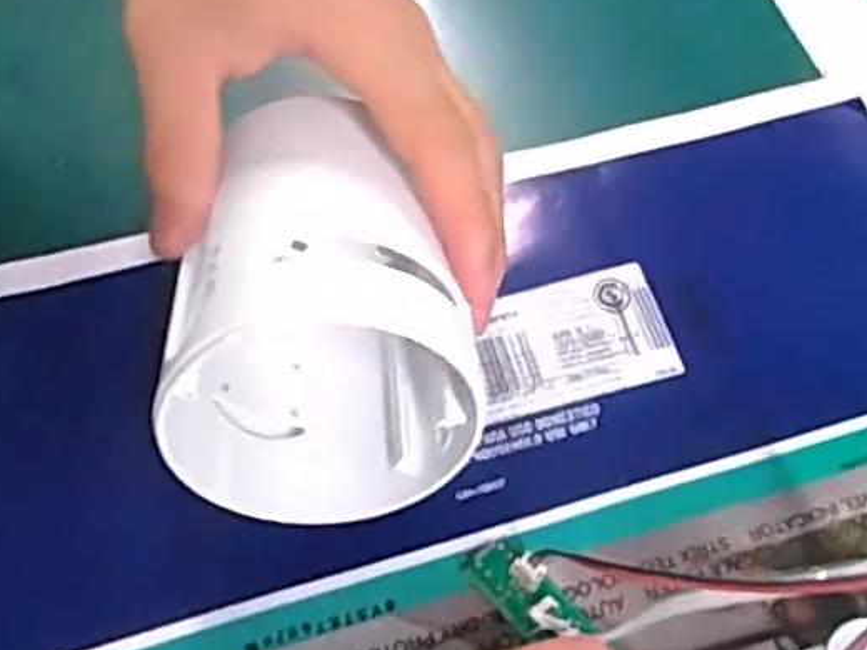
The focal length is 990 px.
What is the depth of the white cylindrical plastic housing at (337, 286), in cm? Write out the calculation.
Edges: (317, 96), (317, 525)
True span ~ 11.4 cm
Apparent span = 525 - 96 = 429 px
Depth = focal length * true span / apparent span = 990 * 11.4 / 429 = 26.3 cm
